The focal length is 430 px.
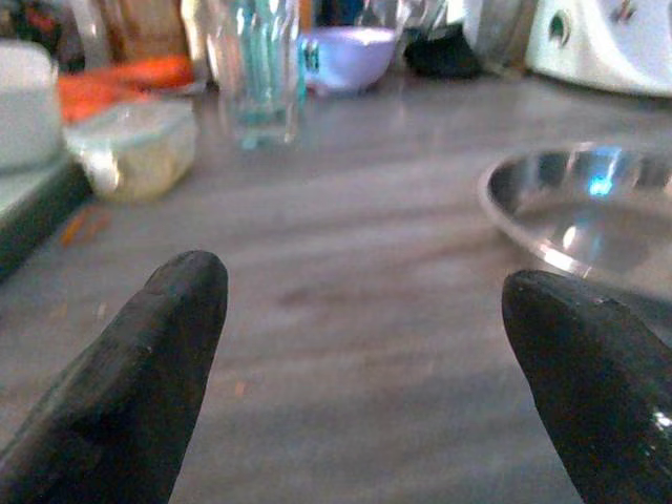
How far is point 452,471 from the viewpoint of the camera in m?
0.13

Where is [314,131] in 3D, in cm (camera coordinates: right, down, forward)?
(-2.6, -12.0, 42.9)

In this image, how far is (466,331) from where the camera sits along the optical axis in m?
0.18

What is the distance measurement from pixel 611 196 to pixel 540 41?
433mm

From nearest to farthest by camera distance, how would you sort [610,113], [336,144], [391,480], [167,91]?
[391,480] < [336,144] < [610,113] < [167,91]

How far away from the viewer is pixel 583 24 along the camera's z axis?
471mm

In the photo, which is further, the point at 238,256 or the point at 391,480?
the point at 238,256

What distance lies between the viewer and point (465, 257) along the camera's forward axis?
0.23 m

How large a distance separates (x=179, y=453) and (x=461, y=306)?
0.15 metres

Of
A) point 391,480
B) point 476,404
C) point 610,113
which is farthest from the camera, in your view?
point 610,113

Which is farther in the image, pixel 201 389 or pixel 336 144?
pixel 336 144

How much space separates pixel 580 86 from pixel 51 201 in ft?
2.01

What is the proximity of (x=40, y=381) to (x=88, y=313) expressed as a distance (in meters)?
0.04

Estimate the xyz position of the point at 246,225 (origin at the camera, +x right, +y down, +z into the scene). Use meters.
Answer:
(-0.059, -0.016, 0.267)

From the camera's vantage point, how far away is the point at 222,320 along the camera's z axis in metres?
0.10

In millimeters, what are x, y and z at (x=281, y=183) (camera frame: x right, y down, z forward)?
(-44, -51, 320)

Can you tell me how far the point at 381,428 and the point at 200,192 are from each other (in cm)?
22.9

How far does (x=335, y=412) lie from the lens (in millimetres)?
150

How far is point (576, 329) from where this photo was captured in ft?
0.24

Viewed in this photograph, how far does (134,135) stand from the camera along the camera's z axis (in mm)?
279

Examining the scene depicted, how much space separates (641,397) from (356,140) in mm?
367

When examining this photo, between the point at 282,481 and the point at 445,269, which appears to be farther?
the point at 445,269

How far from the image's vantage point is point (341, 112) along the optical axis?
484 mm
